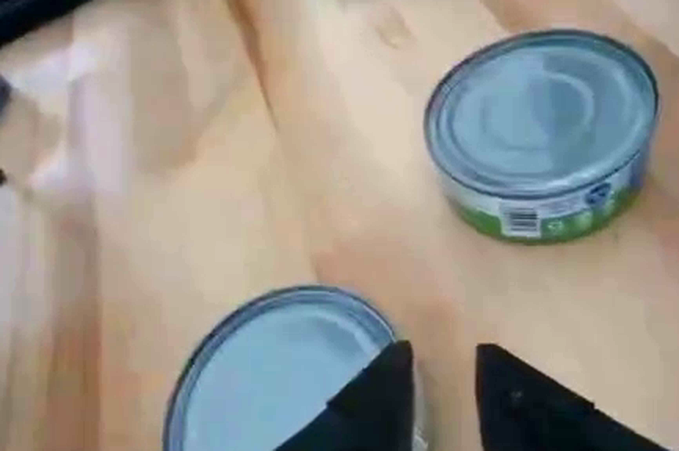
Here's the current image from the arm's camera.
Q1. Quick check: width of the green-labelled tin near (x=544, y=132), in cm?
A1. 8.2 centimeters

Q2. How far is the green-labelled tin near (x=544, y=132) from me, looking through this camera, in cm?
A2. 18.7 centimeters

